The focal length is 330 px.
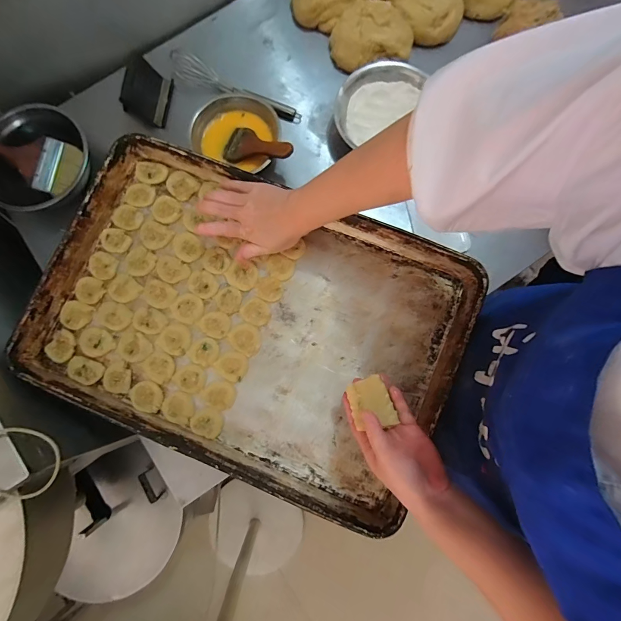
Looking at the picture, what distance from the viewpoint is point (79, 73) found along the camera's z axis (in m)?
0.685

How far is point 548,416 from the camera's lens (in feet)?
0.681

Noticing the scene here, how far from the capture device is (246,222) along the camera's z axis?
48.4cm

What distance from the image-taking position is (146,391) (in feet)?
1.609

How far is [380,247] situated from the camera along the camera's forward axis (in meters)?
0.529

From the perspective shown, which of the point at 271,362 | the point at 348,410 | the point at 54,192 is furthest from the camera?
the point at 54,192

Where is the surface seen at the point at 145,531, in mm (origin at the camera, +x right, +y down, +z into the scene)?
(-416, 559, 814)

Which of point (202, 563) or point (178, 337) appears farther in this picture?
point (202, 563)

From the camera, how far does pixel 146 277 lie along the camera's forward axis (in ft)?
1.742

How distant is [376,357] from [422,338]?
7.6 centimetres

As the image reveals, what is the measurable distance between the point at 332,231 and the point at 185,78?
45.5 centimetres

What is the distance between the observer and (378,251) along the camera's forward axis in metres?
0.528

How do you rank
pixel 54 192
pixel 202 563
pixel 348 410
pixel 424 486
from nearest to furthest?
1. pixel 424 486
2. pixel 348 410
3. pixel 54 192
4. pixel 202 563

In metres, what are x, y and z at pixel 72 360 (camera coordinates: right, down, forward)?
(-0.362, 0.076, 0.500)

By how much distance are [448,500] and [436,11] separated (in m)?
0.828

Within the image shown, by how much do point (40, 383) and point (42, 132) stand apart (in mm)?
474

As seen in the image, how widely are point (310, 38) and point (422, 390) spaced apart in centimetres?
72.9

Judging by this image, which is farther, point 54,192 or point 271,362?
point 54,192

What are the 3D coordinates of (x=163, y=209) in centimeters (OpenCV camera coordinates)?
(-23.7, -16.1, 54.2)

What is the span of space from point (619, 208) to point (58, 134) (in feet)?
2.747

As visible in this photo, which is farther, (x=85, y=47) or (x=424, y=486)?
(x=85, y=47)

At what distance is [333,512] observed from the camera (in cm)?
43.1

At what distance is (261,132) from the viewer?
630mm
